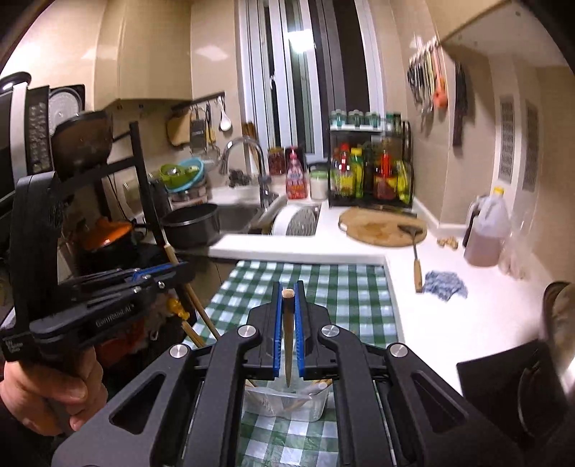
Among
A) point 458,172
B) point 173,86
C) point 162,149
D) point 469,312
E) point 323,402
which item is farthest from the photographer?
point 162,149

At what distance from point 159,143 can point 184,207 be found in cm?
64.4

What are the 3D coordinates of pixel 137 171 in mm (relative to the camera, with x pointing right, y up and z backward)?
(-529, 225, -629)

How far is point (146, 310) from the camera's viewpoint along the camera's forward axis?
11.1 centimetres

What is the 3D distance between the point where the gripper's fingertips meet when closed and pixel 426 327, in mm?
402

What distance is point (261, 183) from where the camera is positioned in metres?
1.064

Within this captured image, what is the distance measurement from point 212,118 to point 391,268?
1187 mm

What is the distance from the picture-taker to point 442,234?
64.7 cm

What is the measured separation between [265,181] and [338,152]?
37.9cm

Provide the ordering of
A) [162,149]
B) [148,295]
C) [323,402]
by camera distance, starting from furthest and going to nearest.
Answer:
[162,149]
[323,402]
[148,295]

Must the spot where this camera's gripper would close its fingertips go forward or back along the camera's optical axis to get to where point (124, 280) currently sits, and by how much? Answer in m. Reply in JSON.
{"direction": "forward", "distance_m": 0.027}

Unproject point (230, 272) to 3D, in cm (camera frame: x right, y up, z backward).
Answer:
(-21.1, -13.8, -80.0)

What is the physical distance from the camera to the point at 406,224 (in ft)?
2.414

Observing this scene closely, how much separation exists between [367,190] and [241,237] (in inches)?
24.72

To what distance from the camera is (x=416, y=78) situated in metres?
0.628

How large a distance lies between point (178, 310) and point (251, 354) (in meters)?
1.022

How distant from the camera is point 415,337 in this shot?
1.139 ft

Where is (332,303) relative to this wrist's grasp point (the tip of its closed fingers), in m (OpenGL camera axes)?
(0.116, -0.138, -0.410)

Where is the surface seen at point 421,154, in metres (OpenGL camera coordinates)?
(0.569, 0.342, -0.763)

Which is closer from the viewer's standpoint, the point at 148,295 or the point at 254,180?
the point at 148,295

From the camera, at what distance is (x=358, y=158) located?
3.125 feet

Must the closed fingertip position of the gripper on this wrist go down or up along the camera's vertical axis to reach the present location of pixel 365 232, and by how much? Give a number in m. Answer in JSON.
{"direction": "up", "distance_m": 0.046}

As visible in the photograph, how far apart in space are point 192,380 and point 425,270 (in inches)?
24.85

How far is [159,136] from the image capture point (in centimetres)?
109.6

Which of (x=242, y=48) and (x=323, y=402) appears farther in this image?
(x=242, y=48)

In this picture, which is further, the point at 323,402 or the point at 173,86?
the point at 173,86

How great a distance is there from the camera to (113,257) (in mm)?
591
